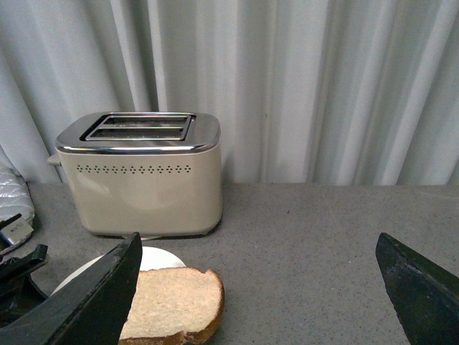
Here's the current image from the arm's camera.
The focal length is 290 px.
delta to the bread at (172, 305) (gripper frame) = left by 7.3 cm, down by 21.7 cm, forward by 12.8 cm
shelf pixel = not in this picture
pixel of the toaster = (140, 176)
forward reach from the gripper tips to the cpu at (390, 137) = cpu not found
